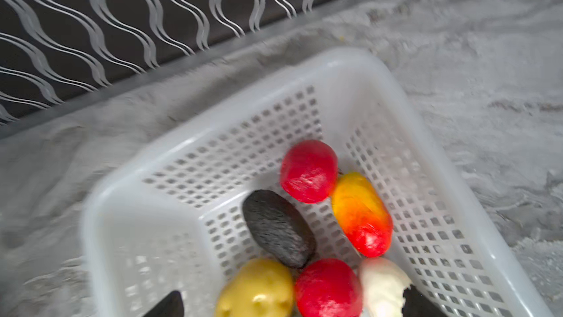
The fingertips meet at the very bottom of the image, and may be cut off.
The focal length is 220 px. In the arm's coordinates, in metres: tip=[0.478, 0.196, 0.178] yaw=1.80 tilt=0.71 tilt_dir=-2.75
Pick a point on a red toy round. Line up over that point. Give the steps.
Red toy round: pixel (329, 296)
Going straight down, the gripper lands at: (309, 264)
Gap right in the picture ≈ 0.017 m
Gap up in the picture ≈ -0.020 m
Picture right, in the arm's axes = (cos(yaw), sin(yaw)) = (cos(1.80), sin(1.80)) = (-0.227, 0.974)
Picture up, in the arm's axes = (-sin(yaw), cos(yaw)) = (-0.974, -0.227)
Move = gap right * picture right + gap up * picture up = 0.017 * (-0.227, 0.974) + (-0.020) * (-0.974, -0.227) = (0.016, 0.021) m
New position = tip + move = (0.478, 0.196) + (0.016, 0.021) = (0.494, 0.217) m
Distance to move = sqrt(0.016^2 + 0.021^2) = 0.026 m
Lined up already (within 0.02 m)? 0.026 >= 0.02, so no
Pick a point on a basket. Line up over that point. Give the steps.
Basket: pixel (166, 237)
Going straight down, the gripper lands at: (309, 264)
Gap right in the picture ≈ -0.139 m
Gap up in the picture ≈ 0.023 m
Picture right, in the arm's axes = (cos(yaw), sin(yaw)) = (cos(1.80), sin(1.80)) = (-0.227, 0.974)
Picture up, in the arm's axes = (-sin(yaw), cos(yaw)) = (-0.974, -0.227)
Move = gap right * picture right + gap up * picture up = -0.139 * (-0.227, 0.974) + 0.023 * (-0.974, -0.227) = (0.009, -0.141) m
New position = tip + move = (0.478, 0.196) + (0.009, -0.141) = (0.487, 0.055) m
Distance to move = sqrt(0.009^2 + (-0.141)^2) = 0.141 m
Lined up already (within 0.02 m)? 0.141 >= 0.02, so no
